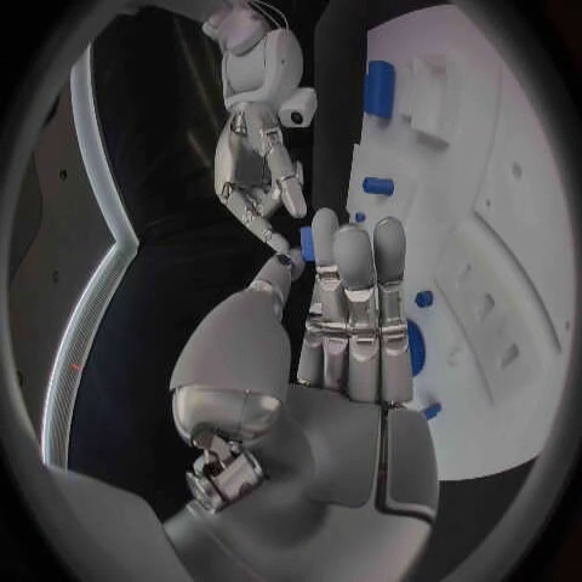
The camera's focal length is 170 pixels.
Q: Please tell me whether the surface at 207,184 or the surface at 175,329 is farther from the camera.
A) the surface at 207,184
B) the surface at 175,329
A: A)
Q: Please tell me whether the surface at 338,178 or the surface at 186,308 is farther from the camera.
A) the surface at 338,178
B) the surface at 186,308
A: B)
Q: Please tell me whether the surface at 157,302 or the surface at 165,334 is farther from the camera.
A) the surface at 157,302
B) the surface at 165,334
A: A)
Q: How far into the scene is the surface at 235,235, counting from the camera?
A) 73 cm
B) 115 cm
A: B)
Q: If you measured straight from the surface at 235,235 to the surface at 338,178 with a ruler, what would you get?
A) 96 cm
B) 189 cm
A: A)
